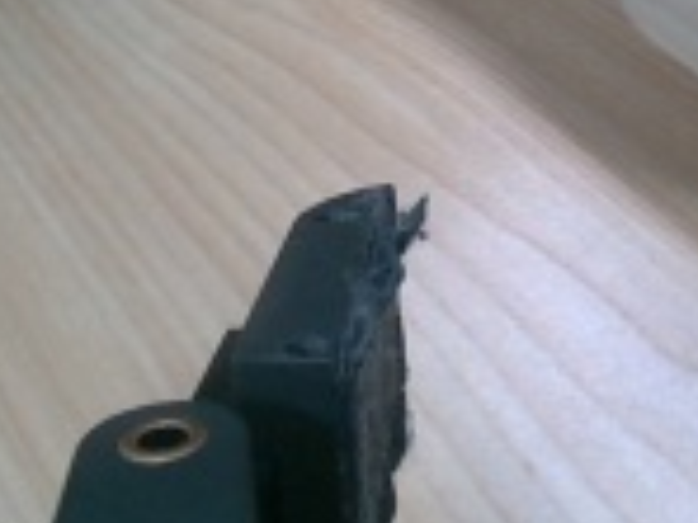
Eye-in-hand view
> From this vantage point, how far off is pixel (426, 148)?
22.1 cm from the camera.
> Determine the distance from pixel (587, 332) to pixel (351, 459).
Estimated: 11.9 cm.
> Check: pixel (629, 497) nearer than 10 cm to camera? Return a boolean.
false
